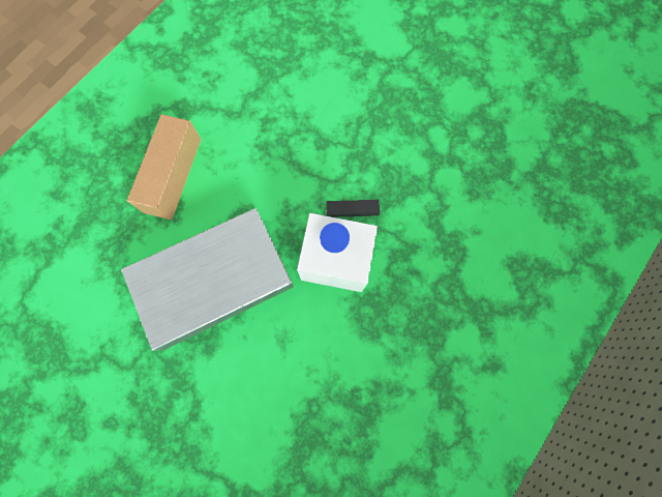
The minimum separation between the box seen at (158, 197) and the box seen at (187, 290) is 4.2 cm.
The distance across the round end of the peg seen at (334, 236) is 3.0 cm.
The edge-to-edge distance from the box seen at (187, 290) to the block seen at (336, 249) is 1.1 cm.
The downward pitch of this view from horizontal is 76 deg.
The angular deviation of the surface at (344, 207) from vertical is 90 deg.
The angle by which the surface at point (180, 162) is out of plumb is 1 deg.
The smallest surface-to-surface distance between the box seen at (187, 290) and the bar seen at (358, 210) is 7.1 cm.
